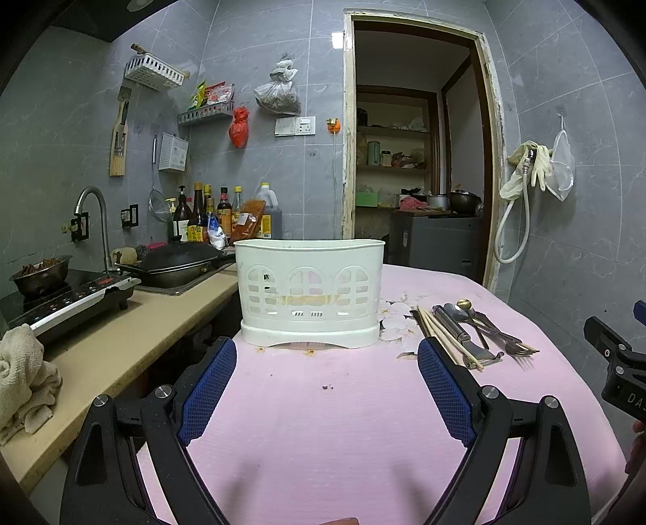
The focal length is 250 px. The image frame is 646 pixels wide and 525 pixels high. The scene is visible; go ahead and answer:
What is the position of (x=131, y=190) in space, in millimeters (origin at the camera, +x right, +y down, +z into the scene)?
(-704, -299, 663)

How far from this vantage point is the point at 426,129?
1.92 meters

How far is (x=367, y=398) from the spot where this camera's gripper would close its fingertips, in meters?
0.12

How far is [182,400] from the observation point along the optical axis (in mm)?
65

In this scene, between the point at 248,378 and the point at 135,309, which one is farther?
the point at 135,309

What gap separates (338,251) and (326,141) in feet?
2.74

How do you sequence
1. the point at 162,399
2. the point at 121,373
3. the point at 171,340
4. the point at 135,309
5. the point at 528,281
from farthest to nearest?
the point at 528,281 → the point at 135,309 → the point at 171,340 → the point at 121,373 → the point at 162,399

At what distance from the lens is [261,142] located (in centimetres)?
94.2

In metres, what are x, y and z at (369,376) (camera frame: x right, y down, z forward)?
(0.048, 0.110, 0.243)

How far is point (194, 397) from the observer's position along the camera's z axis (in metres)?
0.07

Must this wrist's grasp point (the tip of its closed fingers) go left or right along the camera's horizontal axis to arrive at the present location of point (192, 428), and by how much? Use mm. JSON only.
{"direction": "left", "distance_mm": 44}

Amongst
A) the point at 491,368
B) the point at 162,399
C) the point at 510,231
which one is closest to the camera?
the point at 162,399

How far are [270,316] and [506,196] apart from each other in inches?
40.58

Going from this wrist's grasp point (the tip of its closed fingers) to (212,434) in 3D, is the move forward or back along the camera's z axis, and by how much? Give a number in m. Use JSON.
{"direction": "forward", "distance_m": 0.023}

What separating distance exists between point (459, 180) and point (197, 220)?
1813 mm

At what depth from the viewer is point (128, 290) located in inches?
13.40

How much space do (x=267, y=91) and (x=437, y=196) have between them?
1.28 meters

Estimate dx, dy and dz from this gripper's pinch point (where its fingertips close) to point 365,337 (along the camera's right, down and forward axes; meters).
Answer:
(0.053, 0.048, 0.173)

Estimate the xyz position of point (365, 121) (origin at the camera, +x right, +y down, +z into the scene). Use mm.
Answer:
(389, -1402, 1981)

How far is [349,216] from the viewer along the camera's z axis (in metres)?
1.01

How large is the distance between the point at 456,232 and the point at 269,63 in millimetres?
1360

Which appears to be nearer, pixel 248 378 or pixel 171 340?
pixel 248 378

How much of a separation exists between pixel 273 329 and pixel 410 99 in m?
2.48

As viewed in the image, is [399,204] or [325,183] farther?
[399,204]

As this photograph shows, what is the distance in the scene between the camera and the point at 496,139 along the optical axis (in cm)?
83.0

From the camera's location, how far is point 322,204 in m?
1.00

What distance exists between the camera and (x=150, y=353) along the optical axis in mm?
254
